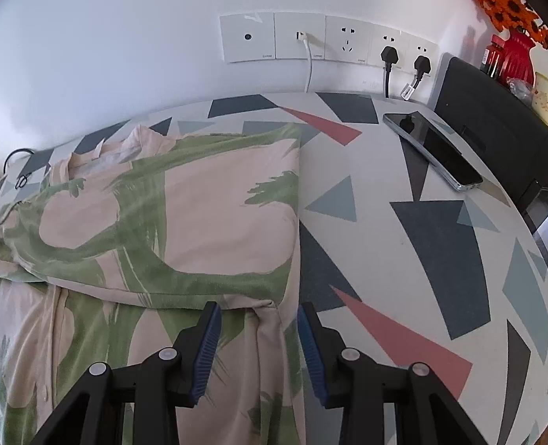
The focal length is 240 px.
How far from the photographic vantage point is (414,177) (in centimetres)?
24.2

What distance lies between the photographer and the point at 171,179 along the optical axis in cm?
21.8

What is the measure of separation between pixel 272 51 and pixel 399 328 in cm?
40.7

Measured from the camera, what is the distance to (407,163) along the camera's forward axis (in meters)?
0.26

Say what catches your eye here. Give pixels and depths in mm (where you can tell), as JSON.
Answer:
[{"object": "phone", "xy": [433, 149], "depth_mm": 262}, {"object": "patterned table", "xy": [438, 250], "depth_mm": 181}, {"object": "black box", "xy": [497, 132]}]

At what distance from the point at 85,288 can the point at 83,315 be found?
0.88 inches

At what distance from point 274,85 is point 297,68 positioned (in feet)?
0.17

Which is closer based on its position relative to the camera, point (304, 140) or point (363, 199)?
point (363, 199)

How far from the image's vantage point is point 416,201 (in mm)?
217

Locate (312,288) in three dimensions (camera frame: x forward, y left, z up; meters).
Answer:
(0.162, -0.027, -0.045)

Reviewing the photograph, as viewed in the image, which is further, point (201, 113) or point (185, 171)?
point (201, 113)

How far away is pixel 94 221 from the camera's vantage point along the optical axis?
0.611 ft

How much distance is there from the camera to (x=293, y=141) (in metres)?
0.23

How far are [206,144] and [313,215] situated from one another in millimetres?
150

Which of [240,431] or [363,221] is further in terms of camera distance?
[363,221]

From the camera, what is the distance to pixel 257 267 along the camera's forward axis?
0.15 m

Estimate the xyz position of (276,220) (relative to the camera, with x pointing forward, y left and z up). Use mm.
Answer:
(168, -2, 1)

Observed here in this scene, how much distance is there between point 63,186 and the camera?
228 millimetres
